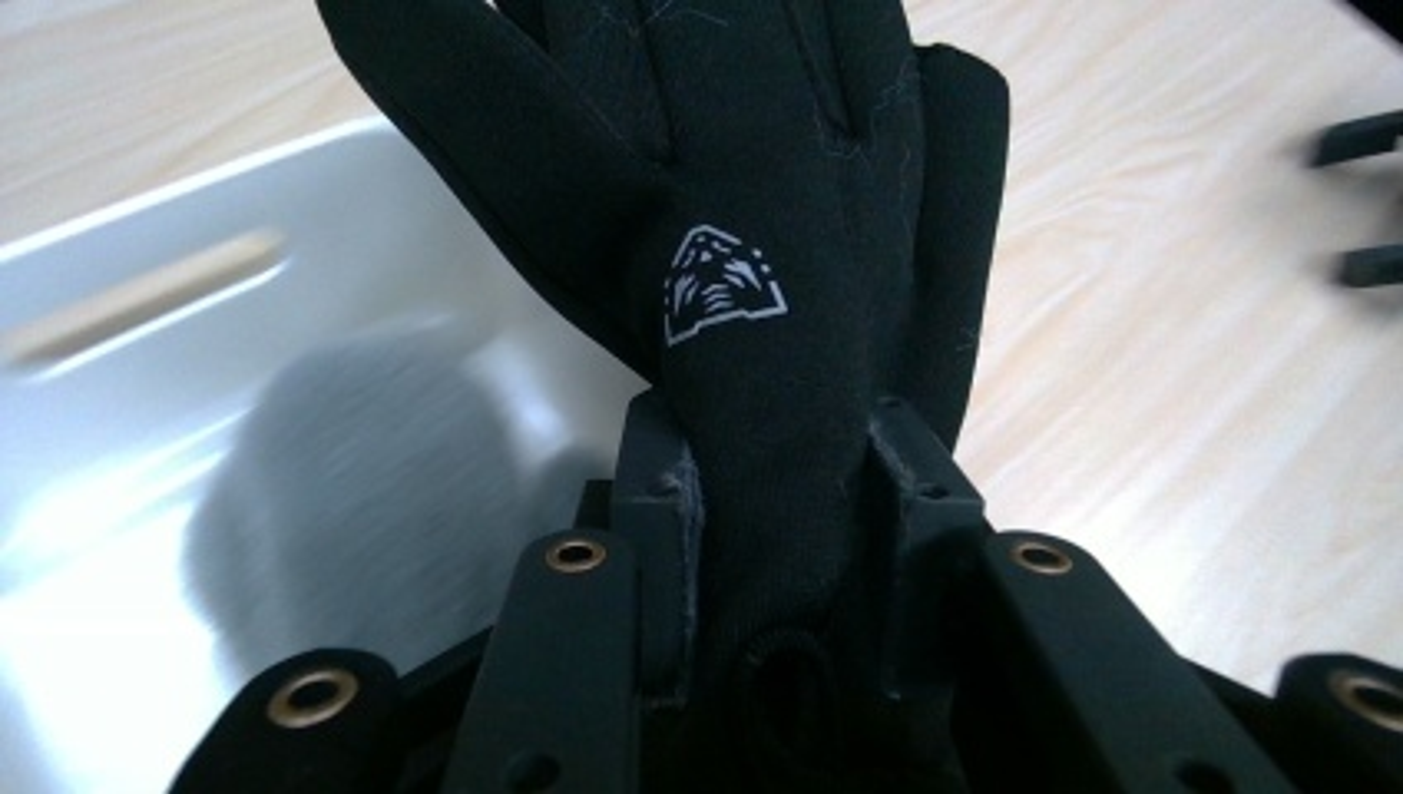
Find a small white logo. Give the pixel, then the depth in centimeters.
column 719, row 286, 9.7 centimeters
